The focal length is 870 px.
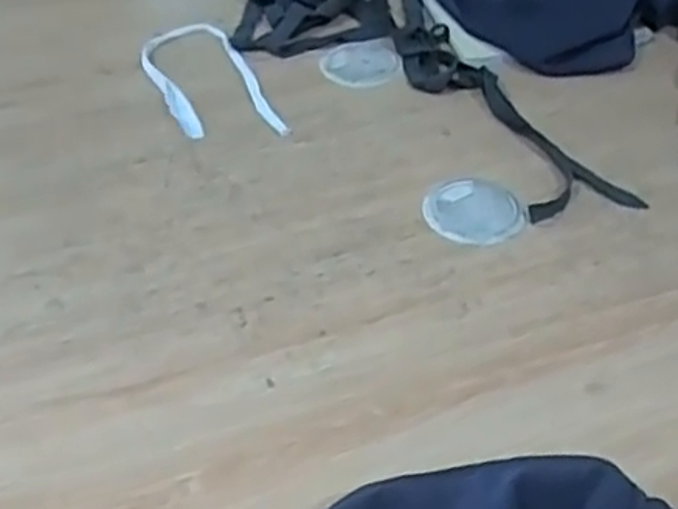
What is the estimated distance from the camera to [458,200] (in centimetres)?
58.9

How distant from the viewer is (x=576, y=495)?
390 millimetres

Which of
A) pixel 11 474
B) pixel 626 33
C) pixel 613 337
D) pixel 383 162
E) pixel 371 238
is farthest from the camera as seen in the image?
pixel 626 33

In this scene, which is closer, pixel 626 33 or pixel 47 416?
pixel 47 416

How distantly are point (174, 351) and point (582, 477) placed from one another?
232 millimetres

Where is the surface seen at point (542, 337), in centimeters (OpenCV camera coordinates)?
(12.0, 4.9, 51.1)

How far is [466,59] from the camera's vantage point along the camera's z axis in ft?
2.361

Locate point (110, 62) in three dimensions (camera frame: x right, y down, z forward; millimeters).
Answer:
(-185, -156, 715)

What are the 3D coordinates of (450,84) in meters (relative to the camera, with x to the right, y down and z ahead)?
(0.088, -0.134, 0.686)

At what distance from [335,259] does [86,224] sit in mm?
164

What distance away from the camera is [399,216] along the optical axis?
1.912 ft

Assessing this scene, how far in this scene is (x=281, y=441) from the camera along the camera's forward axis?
1.478ft

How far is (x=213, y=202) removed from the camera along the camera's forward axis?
59.2 cm

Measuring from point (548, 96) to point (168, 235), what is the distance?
1.103ft

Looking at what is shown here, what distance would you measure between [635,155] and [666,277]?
5.16 inches

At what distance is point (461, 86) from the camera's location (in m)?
0.688

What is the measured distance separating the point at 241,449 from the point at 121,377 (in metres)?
0.083

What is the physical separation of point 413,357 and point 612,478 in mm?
134

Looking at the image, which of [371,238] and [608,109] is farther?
[608,109]

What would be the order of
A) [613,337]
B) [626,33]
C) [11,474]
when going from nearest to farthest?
[11,474], [613,337], [626,33]

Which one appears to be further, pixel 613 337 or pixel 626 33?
pixel 626 33

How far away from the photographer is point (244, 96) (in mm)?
678

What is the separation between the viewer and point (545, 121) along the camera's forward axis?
2.226ft
